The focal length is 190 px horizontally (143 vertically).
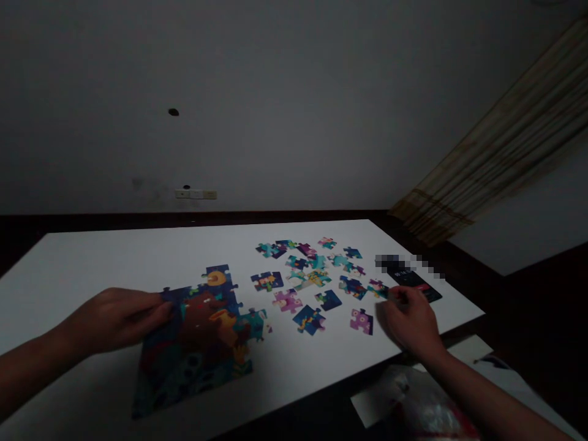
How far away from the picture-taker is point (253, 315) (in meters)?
0.335

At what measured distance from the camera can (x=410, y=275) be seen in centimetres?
50.8

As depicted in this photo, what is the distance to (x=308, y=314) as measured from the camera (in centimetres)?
35.8

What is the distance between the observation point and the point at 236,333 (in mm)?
304

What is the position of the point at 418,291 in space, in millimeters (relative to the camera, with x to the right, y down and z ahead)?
(247, 186, 383)

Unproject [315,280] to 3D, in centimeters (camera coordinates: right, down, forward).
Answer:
(4.8, 17.8, 43.0)

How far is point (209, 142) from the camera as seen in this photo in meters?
1.281

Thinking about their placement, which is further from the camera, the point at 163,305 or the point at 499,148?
the point at 499,148

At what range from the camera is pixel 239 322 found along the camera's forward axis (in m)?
0.320

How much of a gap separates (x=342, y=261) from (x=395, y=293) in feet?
0.472

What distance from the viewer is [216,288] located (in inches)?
14.42

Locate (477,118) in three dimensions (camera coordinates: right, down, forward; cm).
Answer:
(142.3, -105.3, 146.9)

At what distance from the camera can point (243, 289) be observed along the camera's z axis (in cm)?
37.5

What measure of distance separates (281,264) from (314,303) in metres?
0.130

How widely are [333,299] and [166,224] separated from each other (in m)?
1.289

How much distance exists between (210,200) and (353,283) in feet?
4.068

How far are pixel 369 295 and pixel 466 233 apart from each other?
1.819 metres

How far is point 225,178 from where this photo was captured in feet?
4.578

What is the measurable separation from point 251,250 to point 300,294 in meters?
0.176
